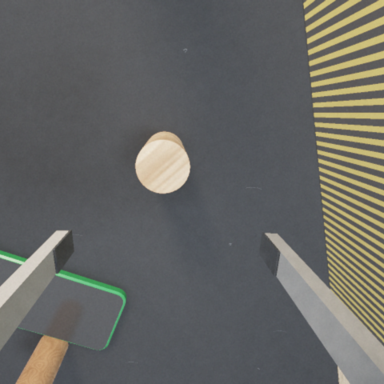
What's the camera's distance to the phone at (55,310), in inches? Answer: The camera is 9 in from the phone at (55,310).
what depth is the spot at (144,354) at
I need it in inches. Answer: Close to 10 in.
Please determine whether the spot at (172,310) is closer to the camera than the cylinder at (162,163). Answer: no
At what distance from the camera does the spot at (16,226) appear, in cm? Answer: That's 20 cm.
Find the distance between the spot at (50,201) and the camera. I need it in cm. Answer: It's about 20 cm away.
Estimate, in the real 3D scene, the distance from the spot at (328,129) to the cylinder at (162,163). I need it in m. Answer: 0.58 m or so.
